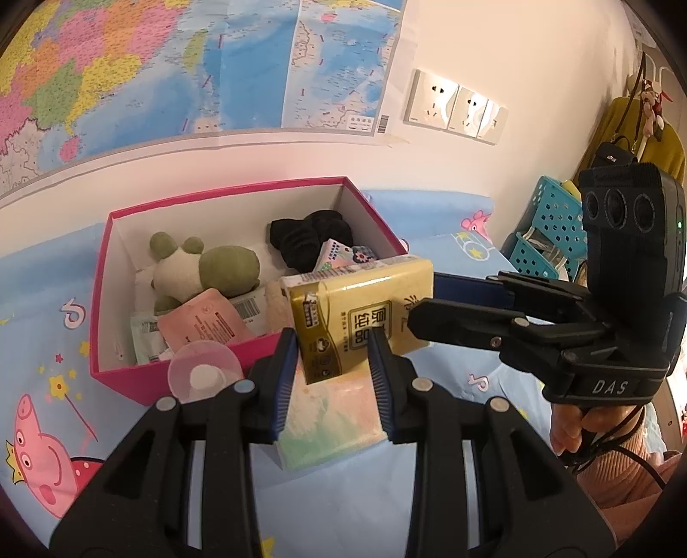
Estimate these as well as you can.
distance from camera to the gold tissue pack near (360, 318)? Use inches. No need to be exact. Estimated at 5 inches.
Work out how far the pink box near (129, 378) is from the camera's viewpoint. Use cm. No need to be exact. Estimated at 13 centimetres.
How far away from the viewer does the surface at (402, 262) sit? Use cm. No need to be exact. Roughly 13 centimetres from the viewpoint.
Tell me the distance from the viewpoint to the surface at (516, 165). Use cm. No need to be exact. I'd estimate 50 centimetres.
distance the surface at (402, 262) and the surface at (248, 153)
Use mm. Somewhere around 252 millimetres.
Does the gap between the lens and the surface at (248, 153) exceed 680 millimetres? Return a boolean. false
